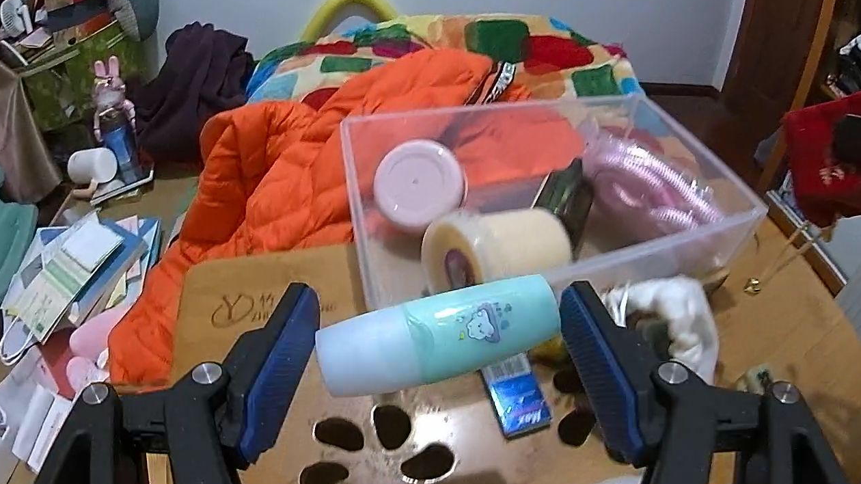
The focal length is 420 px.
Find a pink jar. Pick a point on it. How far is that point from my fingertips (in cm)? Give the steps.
Where the fingertips would meet: at (441, 289), depth ≈ 13.1 cm
Pink jar: at (417, 180), depth ≈ 27.2 cm
Ahead = object depth − fingertip depth = 27.2 − 13.1 = 14.1 cm
Right of the fingertips ≈ -1.6 cm
Down from the fingertips ≈ -3.5 cm
Total distance = √(ahead² + right² + down²) = √(14.1² + (-1.6)² + (-3.5)²) = 14.6 cm
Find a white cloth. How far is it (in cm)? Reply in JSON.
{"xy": [674, 320], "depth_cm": 16.0}
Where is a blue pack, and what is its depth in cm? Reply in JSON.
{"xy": [521, 398], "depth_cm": 19.7}
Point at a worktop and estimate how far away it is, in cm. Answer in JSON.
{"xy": [319, 430], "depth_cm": 18.5}
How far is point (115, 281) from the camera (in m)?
0.513
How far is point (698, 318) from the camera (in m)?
0.164
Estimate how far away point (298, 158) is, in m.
0.390
